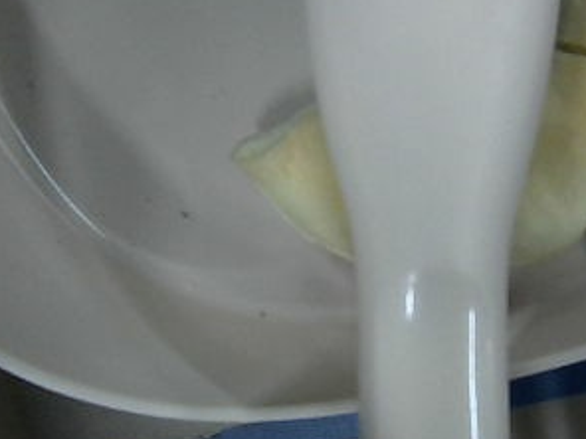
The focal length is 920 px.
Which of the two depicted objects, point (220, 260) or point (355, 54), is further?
point (220, 260)

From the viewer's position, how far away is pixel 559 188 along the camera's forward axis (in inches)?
7.13

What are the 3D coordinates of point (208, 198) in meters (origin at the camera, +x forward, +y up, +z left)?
(0.220, 0.005, 0.020)

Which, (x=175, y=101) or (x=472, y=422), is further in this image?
(x=175, y=101)

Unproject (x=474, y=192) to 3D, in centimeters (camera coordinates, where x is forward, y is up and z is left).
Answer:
(13.7, 0.4, -2.7)

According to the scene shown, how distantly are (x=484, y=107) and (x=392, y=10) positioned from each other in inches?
0.76

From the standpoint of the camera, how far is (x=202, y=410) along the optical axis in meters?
0.21

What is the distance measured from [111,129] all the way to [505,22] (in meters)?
0.12

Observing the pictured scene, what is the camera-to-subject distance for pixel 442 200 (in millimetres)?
137

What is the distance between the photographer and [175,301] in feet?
0.73

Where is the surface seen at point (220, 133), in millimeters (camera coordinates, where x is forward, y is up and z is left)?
(218, 20, 17)

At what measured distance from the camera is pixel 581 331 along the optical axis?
0.659ft

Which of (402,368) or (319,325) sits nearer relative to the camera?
(402,368)

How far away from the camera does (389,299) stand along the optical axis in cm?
13.9

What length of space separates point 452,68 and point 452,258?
0.092 feet

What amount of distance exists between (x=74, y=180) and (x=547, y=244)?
111 mm

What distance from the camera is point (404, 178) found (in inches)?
5.42

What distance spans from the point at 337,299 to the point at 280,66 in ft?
0.18

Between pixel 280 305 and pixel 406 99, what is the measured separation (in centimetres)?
9.2

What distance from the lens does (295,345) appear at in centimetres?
21.2

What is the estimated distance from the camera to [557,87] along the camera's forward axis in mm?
176
